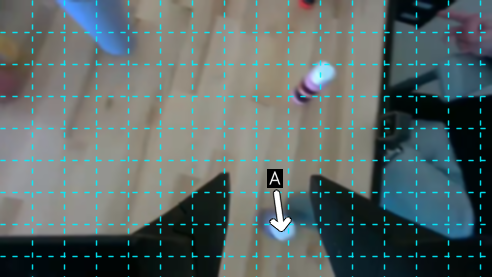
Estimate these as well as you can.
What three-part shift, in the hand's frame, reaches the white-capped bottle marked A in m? right 0.029, down 0.140, forward 0.143
